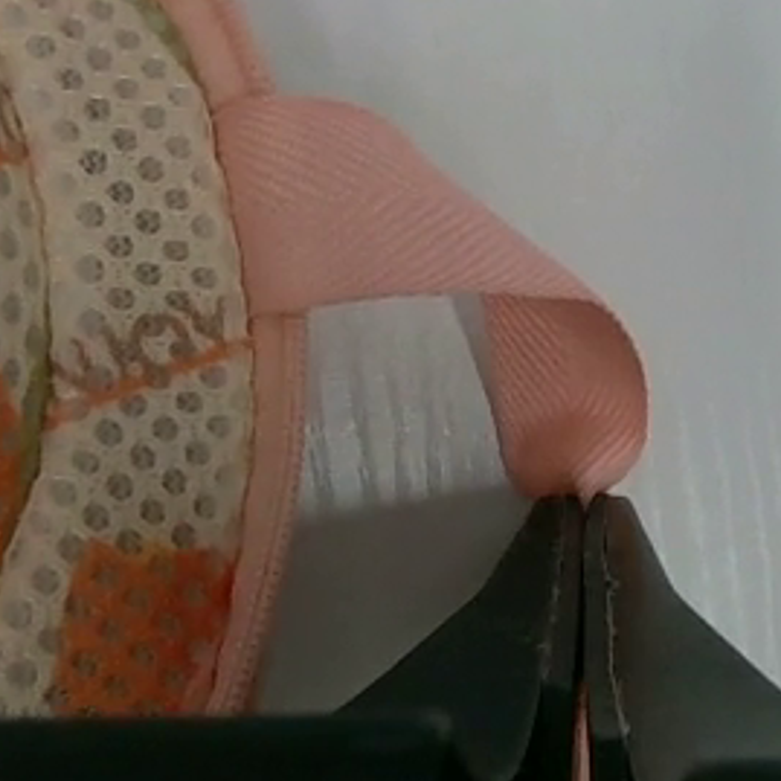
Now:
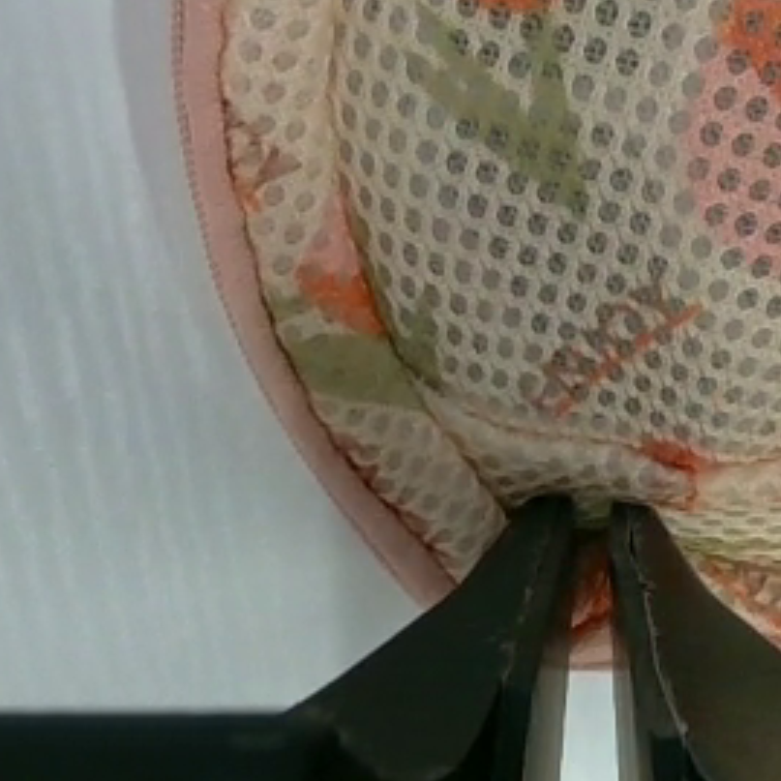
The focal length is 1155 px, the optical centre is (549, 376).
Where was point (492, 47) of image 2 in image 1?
out of view
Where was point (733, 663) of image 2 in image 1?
on the gripper
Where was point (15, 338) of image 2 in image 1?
out of view
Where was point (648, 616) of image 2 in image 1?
on the gripper
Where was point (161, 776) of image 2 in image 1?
on the gripper
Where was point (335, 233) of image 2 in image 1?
out of view
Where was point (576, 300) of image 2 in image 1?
out of view
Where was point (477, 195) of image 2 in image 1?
out of view
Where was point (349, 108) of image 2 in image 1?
out of view
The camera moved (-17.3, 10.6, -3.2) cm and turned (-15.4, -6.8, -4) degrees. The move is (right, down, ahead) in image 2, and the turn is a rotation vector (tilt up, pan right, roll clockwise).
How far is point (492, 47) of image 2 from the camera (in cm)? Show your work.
In image 1: out of view, so can't triangulate
Depth by eye: about 11.6 cm
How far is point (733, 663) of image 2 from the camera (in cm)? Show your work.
In image 1: it moves with the camera, so can't triangulate
Depth by eye: about 9.1 cm
